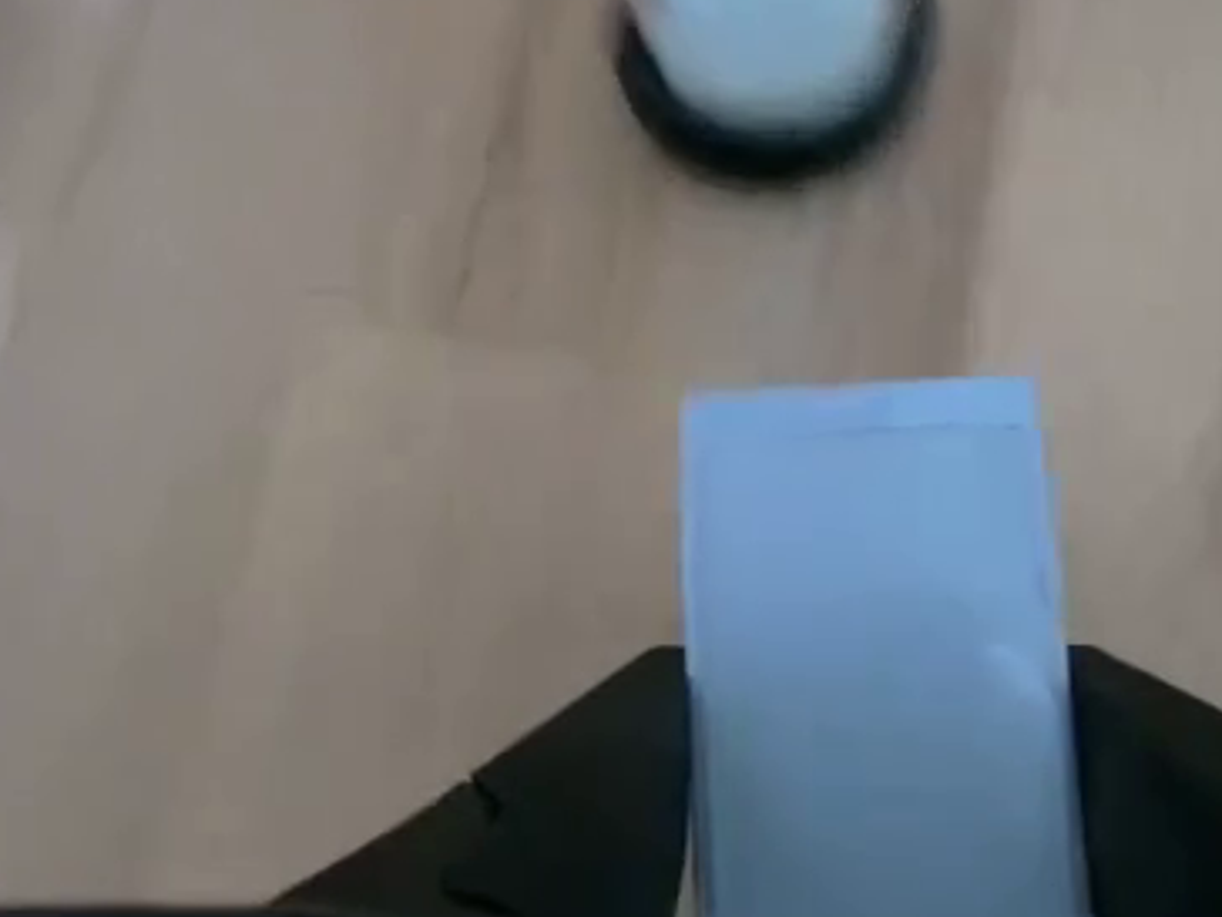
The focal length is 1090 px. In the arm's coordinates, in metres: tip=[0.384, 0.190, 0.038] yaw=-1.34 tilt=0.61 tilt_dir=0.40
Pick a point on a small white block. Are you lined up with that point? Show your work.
Small white block: at (877, 700)
Where the gripper would land if lowered straight down: (870, 683)
Error right in the picture ≈ 0.001 m
Error up in the picture ≈ -0.002 m
Picture right, in the arm's axes = (cos(yaw), sin(yaw)) = (cos(-1.34), sin(-1.34)) = (0.229, -0.973)
Picture up, in the arm's axes = (-sin(yaw), cos(yaw)) = (0.973, 0.229)
Move = error right · picture right + error up · picture up = 0.001 · (0.229, -0.973) + (-0.002) · (0.973, 0.229) = (-0.002, -0.001) m
Goal = tip + move = (0.384, 0.190) + (-0.002, -0.001) = (0.382, 0.189) m
Length of the move = √((-0.002)² + (-0.001)²) = 0.002 m
Lined up (within 0.02 m)? 0.002 < 0.02, so yes
